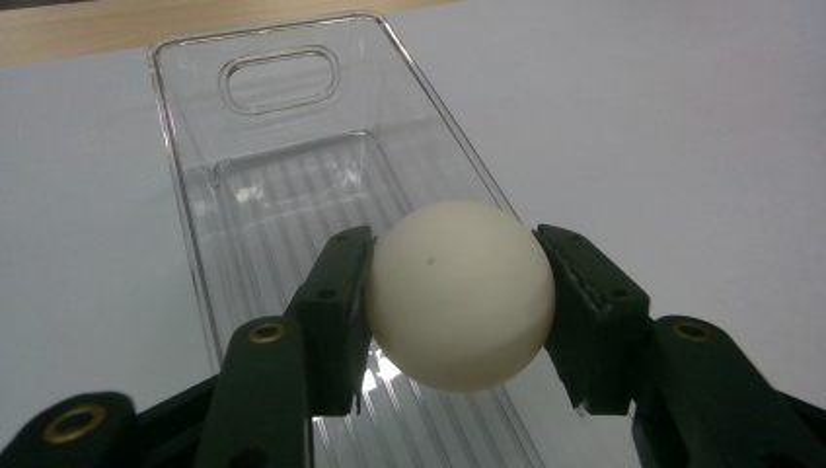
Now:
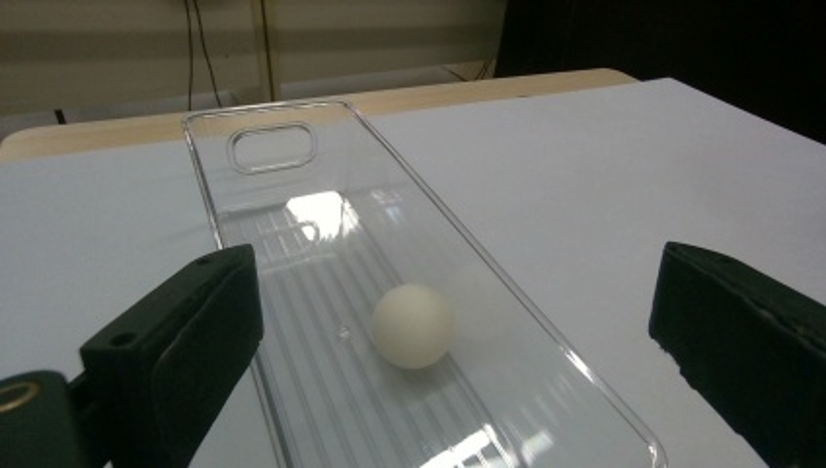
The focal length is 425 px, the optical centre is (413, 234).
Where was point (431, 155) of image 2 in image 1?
[485, 72]
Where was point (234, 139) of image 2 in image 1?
[228, 72]
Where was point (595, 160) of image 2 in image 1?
[696, 83]
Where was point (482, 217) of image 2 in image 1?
[547, 170]
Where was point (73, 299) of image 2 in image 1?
[52, 283]
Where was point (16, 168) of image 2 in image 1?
out of view
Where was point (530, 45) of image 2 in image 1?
out of view
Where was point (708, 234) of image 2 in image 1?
out of view
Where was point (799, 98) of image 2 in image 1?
out of view
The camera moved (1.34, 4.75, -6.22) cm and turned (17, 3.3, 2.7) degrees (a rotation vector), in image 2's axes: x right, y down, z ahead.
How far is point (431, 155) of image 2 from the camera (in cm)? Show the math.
Same point in image 1: (485, 72)
Lens distortion: small
Without the rotation = (485, 72) rotated by (-17, -3.3, -2.7) degrees = (452, 204)
Shift in y = 204 - 155 = 49 px
Pixels from centre = 204 - 234 = -30 px
Depth = (focal length × move down - pixels from centre × move ahead) / shift = (425 × 4.75 - (-30) × (-6.22)) / 49 = (2018.75 - 186.6) / 49 = 1832.15 / 49 = 37.4 cm
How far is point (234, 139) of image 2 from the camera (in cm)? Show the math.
Same point in image 1: (228, 72)
Lens distortion: small
Without the rotation = (228, 72) rotated by (-17, -3.3, -2.7) degrees = (206, 212)
Shift in y = 212 - 139 = 73 px
Pixels from centre = 212 - 234 = -22 px
Depth = (focal length × move down - pixels from centre × move ahead) / shift = (425 × 4.75 - (-22) × (-6.22)) / 73 = (2018.75 - 136.84) / 73 = 1881.91 / 73 = 25.8 cm
